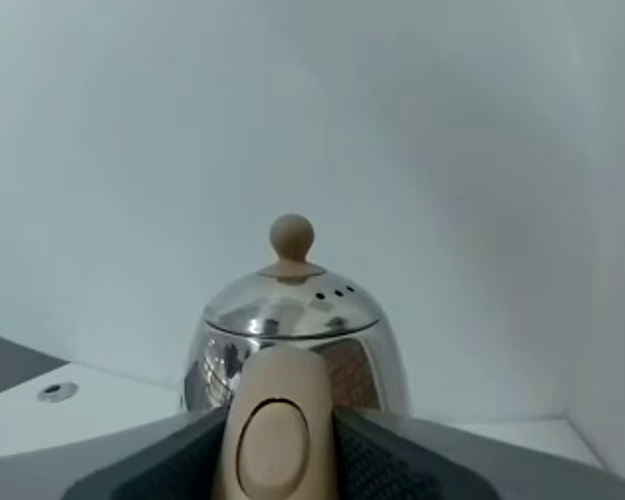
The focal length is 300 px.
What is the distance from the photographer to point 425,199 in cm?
31.6

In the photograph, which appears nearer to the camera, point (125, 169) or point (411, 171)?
point (411, 171)

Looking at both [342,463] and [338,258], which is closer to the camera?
[342,463]

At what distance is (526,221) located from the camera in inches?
11.55

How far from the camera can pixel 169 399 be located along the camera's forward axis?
0.370 metres

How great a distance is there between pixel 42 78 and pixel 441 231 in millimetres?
807

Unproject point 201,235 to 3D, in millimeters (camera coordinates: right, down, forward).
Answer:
(-146, -20, 374)

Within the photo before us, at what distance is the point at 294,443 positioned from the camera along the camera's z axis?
82mm

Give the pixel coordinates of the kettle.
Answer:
(288, 326)

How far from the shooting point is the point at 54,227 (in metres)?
0.435

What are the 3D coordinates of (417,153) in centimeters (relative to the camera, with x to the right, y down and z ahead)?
(11.6, -10.5, 31.4)

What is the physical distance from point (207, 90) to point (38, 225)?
44.1cm

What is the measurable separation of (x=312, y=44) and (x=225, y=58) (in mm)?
121

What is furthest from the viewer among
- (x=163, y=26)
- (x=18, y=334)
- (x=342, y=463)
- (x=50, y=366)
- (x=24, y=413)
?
(x=18, y=334)

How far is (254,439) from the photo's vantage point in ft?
0.270

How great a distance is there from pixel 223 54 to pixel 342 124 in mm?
199

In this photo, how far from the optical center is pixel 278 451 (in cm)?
8.0

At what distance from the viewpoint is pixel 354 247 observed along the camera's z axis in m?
0.335
